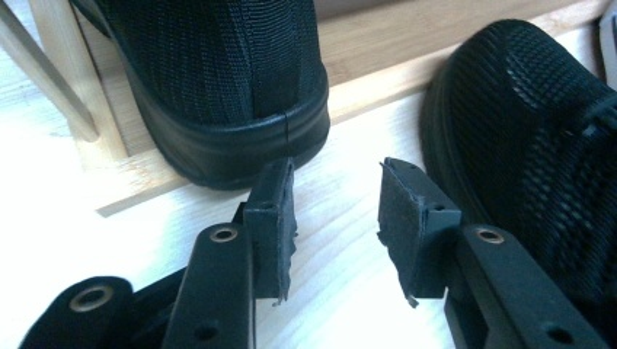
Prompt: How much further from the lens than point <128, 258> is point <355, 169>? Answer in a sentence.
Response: Along the viewing axis, point <355, 169> lies beyond point <128, 258> by 1.5in.

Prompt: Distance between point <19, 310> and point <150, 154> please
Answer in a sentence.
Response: A straight line from point <19, 310> to point <150, 154> would be 3.1in long.

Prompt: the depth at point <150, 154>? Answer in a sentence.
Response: The distance between the lens and point <150, 154> is 6.0in.

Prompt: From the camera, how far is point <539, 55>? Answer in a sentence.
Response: The distance from the camera to point <539, 55> is 6.3in.

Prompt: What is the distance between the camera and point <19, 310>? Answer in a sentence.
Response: Looking through the camera, point <19, 310> is about 5.0in away.

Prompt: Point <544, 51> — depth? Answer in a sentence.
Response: The z-distance from the camera to point <544, 51> is 6.3in.

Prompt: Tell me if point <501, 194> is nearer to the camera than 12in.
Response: yes

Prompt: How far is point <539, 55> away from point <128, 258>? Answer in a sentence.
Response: A string stretched from point <539, 55> to point <128, 258> would measure 8.7in.

